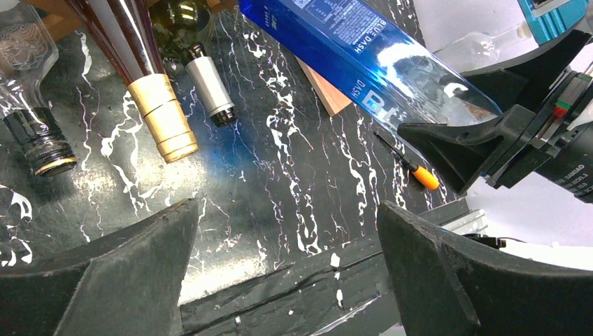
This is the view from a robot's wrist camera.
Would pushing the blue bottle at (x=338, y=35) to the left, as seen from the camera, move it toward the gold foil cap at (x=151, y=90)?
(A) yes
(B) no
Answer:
A
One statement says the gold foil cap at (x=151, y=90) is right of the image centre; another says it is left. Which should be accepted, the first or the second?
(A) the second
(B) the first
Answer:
A
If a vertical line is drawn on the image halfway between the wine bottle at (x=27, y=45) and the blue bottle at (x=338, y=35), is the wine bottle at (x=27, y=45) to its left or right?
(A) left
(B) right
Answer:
A
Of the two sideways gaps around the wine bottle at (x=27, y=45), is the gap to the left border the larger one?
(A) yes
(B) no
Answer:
B
